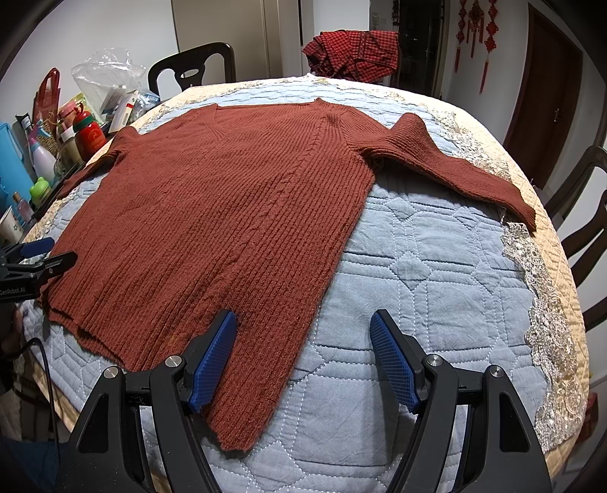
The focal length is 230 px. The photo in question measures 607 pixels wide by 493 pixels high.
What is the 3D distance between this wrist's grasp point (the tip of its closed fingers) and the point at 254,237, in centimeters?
5.9

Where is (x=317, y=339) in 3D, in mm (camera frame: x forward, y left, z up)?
(112, -8, -43)

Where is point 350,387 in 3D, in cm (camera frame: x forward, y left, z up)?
(9.7, -2.3, -6.3)

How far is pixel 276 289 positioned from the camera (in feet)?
0.41

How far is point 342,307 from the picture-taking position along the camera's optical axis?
0.12 metres

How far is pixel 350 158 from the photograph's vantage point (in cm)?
19.3

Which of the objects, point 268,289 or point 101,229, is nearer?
point 268,289

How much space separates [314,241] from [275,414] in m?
0.10

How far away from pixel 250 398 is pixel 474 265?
0.538ft

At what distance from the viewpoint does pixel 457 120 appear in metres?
0.33

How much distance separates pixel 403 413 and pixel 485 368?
2.30 inches

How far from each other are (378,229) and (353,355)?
9.0cm

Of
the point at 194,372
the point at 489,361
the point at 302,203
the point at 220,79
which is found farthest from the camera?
the point at 220,79

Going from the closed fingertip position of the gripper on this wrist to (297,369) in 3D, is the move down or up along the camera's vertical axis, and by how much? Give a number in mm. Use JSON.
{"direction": "down", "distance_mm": 19}

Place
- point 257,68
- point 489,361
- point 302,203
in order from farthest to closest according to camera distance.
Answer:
point 257,68
point 302,203
point 489,361

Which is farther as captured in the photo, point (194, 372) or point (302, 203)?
point (302, 203)

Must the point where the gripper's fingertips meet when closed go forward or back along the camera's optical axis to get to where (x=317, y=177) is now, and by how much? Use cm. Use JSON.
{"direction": "forward", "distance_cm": 5.2}

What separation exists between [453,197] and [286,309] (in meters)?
0.18

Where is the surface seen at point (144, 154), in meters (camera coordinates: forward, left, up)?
(0.251, 0.221, 0.141)

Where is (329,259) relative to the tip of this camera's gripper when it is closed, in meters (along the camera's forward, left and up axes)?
(0.008, -0.015, 0.034)

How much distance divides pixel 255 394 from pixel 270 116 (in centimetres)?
32.6

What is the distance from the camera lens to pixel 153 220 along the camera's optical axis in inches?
6.39

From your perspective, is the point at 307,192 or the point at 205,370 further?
the point at 307,192

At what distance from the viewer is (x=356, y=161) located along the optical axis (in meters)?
0.19

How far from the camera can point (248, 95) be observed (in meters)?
0.41

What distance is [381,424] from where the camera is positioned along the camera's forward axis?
83 mm

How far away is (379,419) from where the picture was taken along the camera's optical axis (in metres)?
0.09
